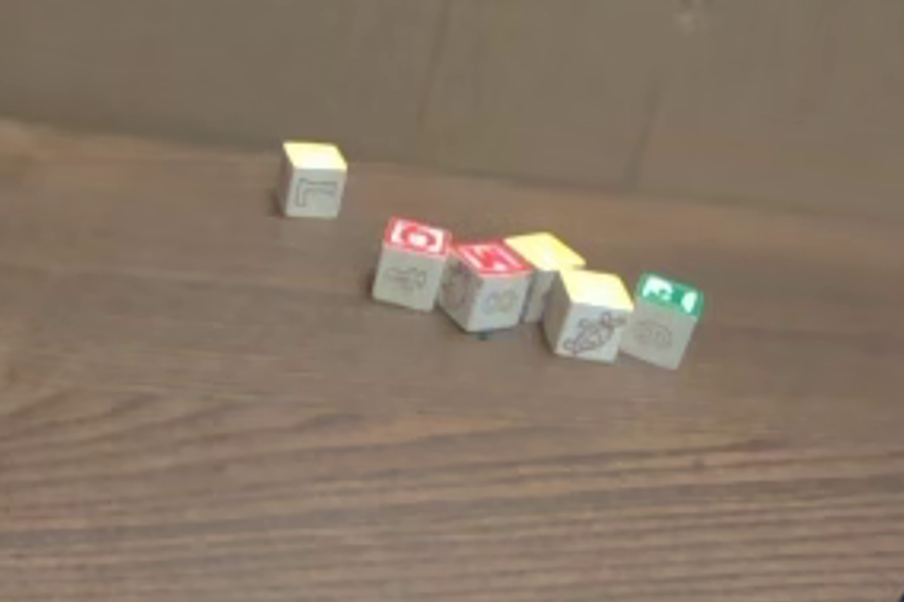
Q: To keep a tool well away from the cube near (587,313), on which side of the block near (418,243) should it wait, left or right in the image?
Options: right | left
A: left
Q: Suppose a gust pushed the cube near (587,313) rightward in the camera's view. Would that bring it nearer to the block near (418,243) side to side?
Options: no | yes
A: no
